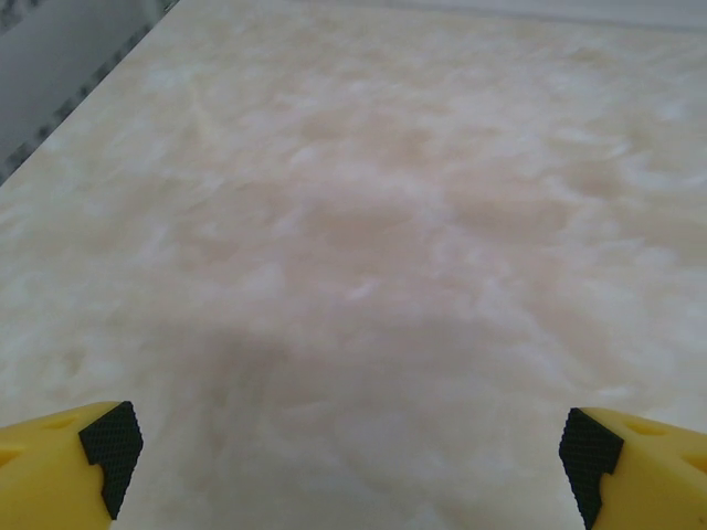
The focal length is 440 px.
Point column 418, row 212: more than 20 cm from the lens or not?
Yes.
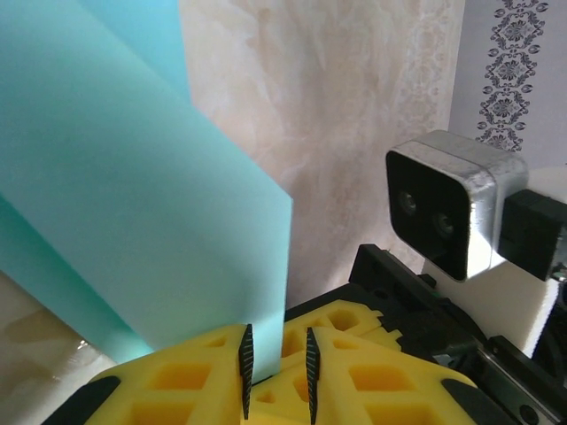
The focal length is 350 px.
Point column 163, row 73: more than 20 cm from the lens or not?
No.
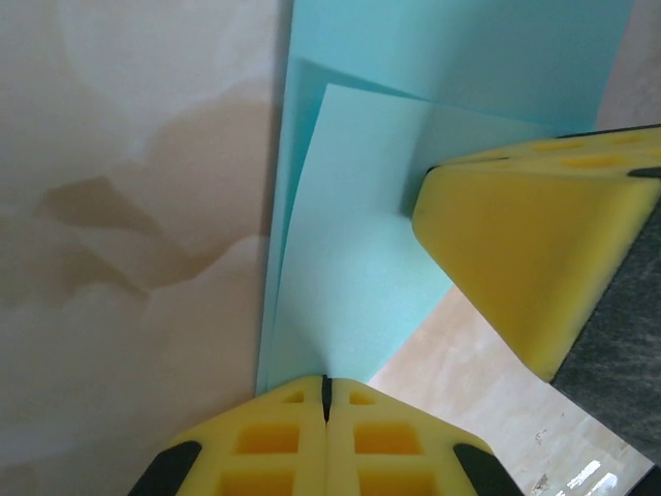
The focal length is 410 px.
Point column 437, row 293: more than 5 cm from the lens or not?
Yes.
